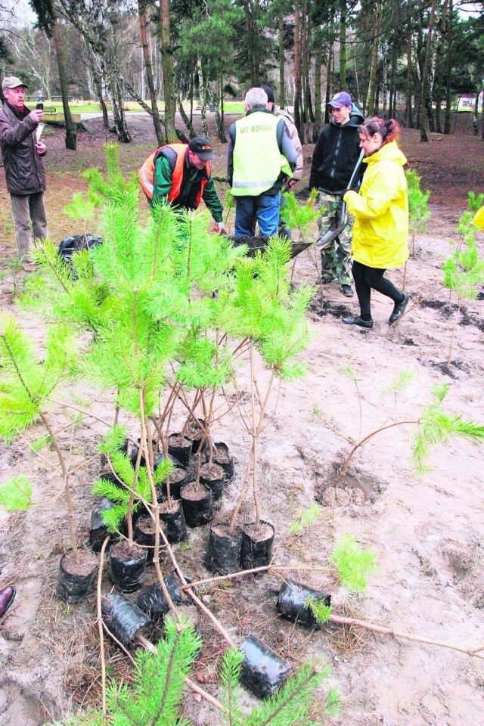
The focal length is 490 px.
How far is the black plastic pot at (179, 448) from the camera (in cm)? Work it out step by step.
Edge pixels: (180, 433), (180, 463)
Actual span ≈ 15.6 cm
Span in pixels = 463 - 433 = 30 px
Distance = focal length × actual span / span in pixels = 490 × 15.6 / 30 = 254.8 cm
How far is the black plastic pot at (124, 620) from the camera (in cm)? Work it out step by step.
Edge pixels: (105, 595), (150, 639)
Actual span ≈ 23.2 cm
Span in pixels = √((150 - 105)² + (639 - 595)²) = 63 px
Distance = focal length × actual span / span in pixels = 490 × 23.2 / 63 = 180.4 cm
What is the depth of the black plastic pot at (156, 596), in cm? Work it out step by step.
Edge pixels: (138, 606), (177, 577)
Actual span ≈ 19.0 cm
Span in pixels = √((177 - 138)² + (606 - 577)²) = 49 px
Distance = focal length × actual span / span in pixels = 490 × 19.0 / 49 = 190.0 cm
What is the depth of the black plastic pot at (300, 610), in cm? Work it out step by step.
Edge pixels: (280, 586), (330, 605)
Actual span ≈ 20.5 cm
Span in pixels = √((330 - 280)² + (605 - 586)²) = 53 px
Distance = focal length × actual span / span in pixels = 490 × 20.5 / 53 = 189.5 cm
